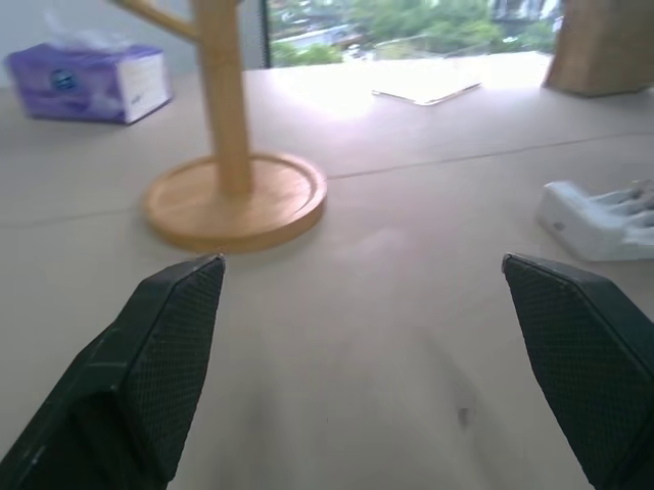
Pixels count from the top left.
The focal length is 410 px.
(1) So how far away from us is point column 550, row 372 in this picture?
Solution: Point column 550, row 372 sits about 3.2 inches away.
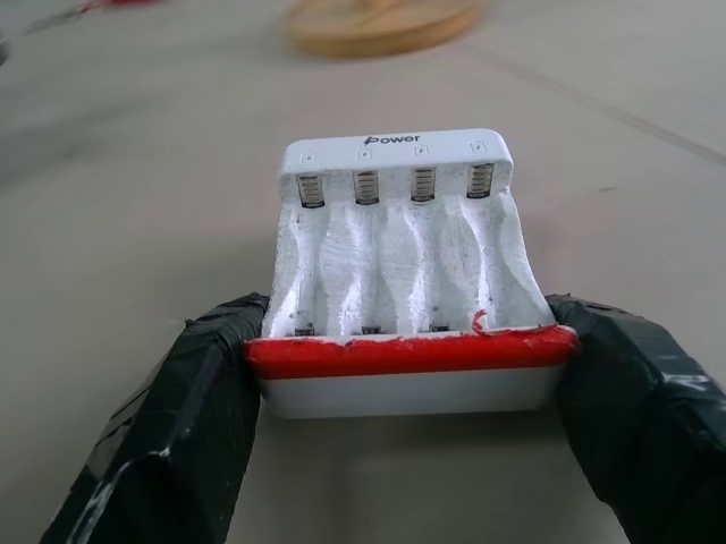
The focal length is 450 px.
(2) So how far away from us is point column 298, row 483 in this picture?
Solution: Point column 298, row 483 sits about 3.5 inches away.
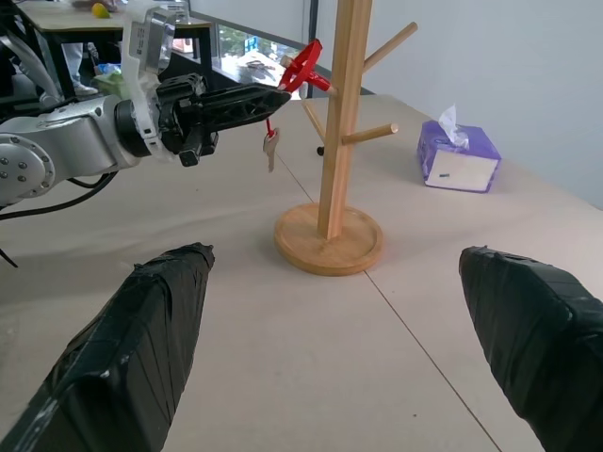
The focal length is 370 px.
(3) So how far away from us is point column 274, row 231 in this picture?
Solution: Point column 274, row 231 sits about 16.9 inches away.
